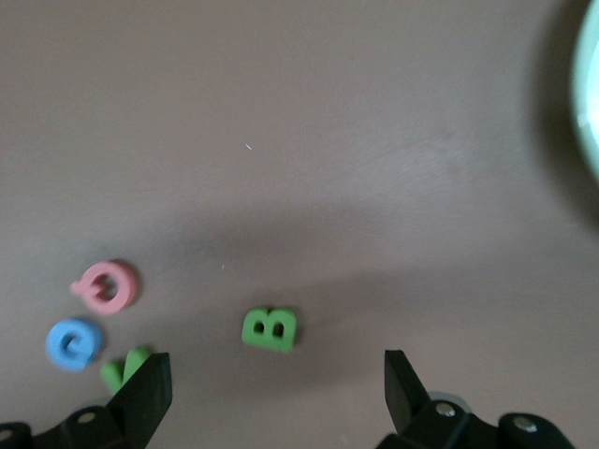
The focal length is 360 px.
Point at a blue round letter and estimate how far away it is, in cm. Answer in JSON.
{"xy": [73, 343], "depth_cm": 23.0}
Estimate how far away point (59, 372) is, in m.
0.240
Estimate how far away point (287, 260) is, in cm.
22.2
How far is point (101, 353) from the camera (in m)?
0.237
